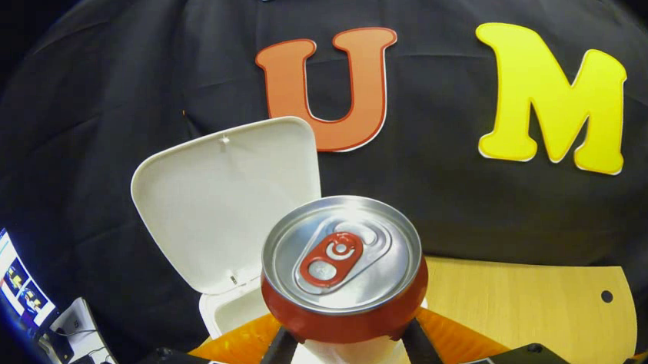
So how far away from us is the red pop can at pixel column 342, row 269 in this picture in cm? Tell me briefly.
=> 8.4 cm from the camera.
From where this photo was taken, how far away is the white garbage bin at pixel column 233, row 313 in cm? Tell me briefly.
=> Estimated at 22.8 cm.
what depth is pixel column 366, row 103 at
[cm] Tell me briefly.
=> Pixel column 366, row 103 sits about 42.9 cm away.
Is pixel column 162, row 282 located more distant from the camera compared to pixel column 202, row 356? Reply YES or NO.
=> YES
What distance is pixel column 414, row 344 from the camera at in cm? Tell me briefly.
=> I'd say 8.7 cm.
Which has the lower depth value, pixel column 199, row 97 or pixel column 432, row 190? Tell me briefly.
=> Pixel column 432, row 190 sits closer.
From the camera, how far is pixel column 334, row 96 in cm? Tell me briefly.
=> Its depth is about 44.9 cm.
